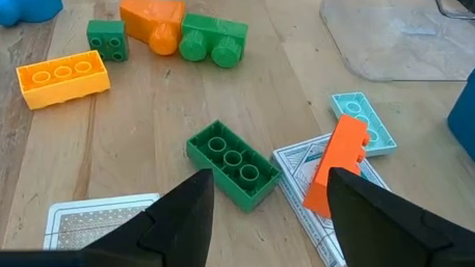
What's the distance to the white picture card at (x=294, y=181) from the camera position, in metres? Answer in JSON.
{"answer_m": 0.233}

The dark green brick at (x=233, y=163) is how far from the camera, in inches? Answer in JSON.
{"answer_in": 9.5}

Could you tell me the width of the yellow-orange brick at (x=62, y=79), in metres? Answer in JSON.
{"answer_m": 0.035}

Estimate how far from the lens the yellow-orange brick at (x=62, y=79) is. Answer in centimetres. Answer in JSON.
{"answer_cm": 26.6}

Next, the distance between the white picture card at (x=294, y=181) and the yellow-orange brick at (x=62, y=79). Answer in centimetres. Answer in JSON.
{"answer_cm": 19.7}

